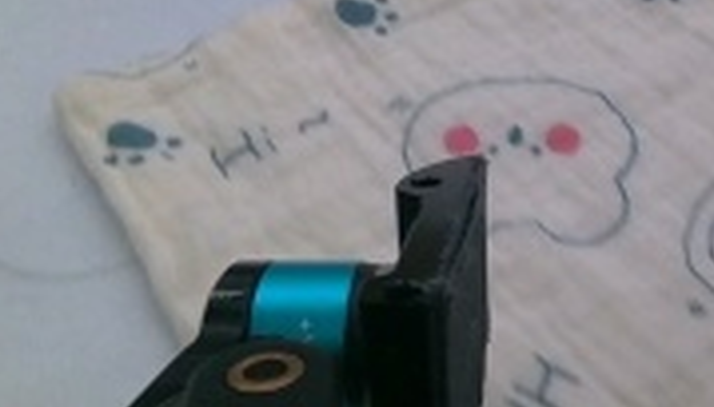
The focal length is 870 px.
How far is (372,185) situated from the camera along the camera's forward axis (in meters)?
0.195

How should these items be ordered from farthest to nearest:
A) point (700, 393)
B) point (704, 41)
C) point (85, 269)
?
point (704, 41), point (85, 269), point (700, 393)

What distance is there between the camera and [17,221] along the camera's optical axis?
0.200 meters

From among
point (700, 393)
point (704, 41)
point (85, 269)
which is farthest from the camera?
point (704, 41)

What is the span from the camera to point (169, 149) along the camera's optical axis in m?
0.208

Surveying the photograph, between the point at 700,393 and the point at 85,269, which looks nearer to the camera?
the point at 700,393

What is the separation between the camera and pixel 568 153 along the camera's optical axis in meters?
0.194

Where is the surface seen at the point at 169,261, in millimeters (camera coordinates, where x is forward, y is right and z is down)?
(189, -37, 12)

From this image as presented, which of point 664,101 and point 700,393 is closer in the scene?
point 700,393

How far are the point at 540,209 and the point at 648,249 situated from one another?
0.025m

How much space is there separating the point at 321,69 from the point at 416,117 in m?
0.029

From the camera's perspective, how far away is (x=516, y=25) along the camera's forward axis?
8.76 inches

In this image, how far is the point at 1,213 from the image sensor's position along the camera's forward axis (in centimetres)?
20.3

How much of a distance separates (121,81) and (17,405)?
8.3cm

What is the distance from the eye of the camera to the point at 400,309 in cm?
7.4

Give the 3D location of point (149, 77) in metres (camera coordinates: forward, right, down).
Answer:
(0.224, -0.048, -0.030)

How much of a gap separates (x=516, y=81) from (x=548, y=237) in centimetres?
4.7

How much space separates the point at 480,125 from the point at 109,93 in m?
0.088

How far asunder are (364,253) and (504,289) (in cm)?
3.0

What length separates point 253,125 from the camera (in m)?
0.210

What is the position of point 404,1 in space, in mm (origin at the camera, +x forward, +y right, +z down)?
(233, 13, -54)

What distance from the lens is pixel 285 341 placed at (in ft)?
0.253
